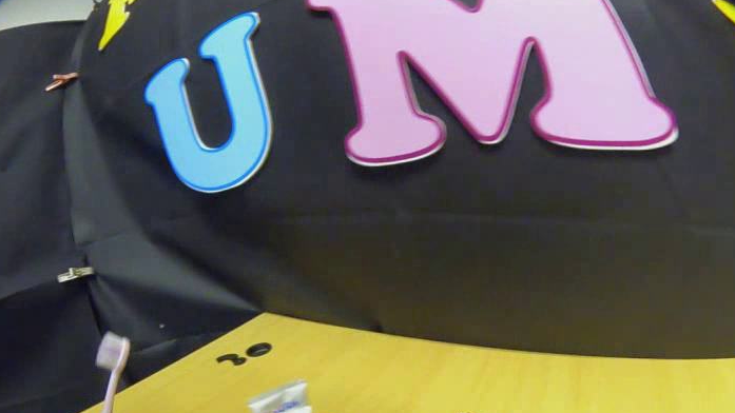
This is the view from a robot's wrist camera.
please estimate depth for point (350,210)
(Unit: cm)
about 45.2 cm
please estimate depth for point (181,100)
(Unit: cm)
about 49.0 cm
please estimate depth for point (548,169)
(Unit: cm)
about 31.7 cm
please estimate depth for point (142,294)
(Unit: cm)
about 69.9 cm
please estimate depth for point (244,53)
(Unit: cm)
about 42.8 cm
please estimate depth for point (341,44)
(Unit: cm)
about 37.0 cm
